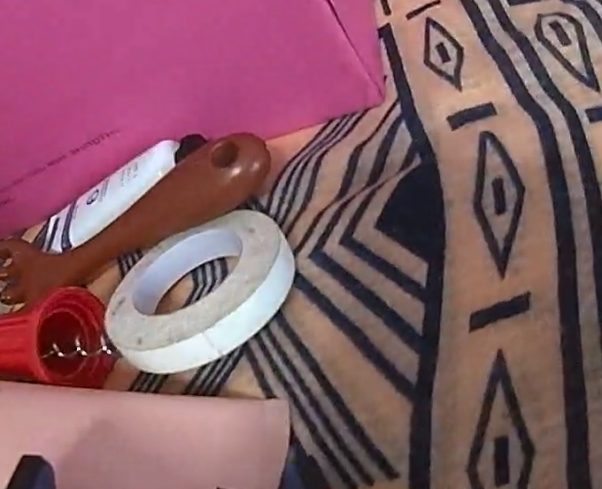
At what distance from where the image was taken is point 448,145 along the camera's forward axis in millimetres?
154

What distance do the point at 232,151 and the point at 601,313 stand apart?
114 mm

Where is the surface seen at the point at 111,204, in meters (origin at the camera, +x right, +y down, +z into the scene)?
(-0.071, -0.016, 0.198)

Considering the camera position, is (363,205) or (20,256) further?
(20,256)

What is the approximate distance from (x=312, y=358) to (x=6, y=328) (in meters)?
0.105

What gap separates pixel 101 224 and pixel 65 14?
0.085 m

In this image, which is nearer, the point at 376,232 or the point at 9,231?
the point at 376,232

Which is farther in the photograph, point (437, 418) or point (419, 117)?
point (419, 117)

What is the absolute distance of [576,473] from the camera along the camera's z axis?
0.090 meters

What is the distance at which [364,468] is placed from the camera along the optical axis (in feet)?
0.375

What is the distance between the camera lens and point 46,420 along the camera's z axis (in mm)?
121

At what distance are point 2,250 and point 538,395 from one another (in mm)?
219

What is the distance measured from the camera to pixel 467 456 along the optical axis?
0.105 m

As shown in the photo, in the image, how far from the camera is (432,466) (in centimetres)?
10.7

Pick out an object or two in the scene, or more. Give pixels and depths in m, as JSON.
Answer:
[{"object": "patterned cloth", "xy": [584, 309], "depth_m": 0.110}]

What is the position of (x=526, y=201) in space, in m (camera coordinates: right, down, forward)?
(0.059, -0.013, 0.133)

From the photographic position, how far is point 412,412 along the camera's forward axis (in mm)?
117

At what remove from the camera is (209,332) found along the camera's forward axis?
0.133 m
